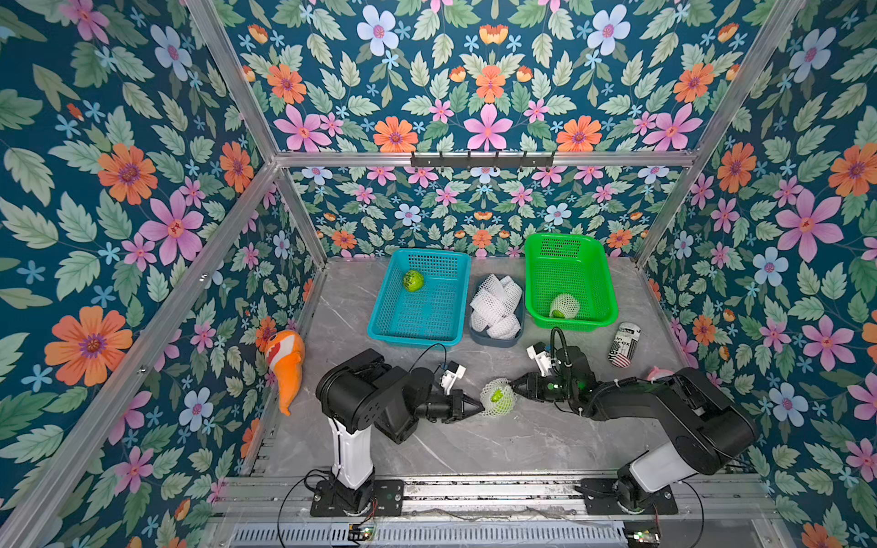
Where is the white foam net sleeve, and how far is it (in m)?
(570, 306), 0.999 m
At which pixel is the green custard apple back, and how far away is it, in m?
(414, 281), 1.087 m
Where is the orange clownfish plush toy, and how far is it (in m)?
(285, 351), 0.901 m
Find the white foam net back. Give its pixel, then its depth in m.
(494, 304), 1.028 m
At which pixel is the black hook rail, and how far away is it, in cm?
(441, 161), 93.9 cm
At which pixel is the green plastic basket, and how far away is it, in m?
(569, 285), 1.137 m
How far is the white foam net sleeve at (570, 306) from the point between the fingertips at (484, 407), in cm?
39.1
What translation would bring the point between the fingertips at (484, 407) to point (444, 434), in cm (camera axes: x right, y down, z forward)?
-10.1, 6.4, -1.1
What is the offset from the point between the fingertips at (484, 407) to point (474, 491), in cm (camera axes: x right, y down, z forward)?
-2.7, 16.1, -9.1
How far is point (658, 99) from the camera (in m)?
0.840
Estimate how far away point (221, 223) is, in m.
0.763
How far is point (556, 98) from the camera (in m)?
0.837
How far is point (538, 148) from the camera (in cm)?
94.0
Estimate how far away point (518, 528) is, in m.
0.717
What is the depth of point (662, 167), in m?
0.991
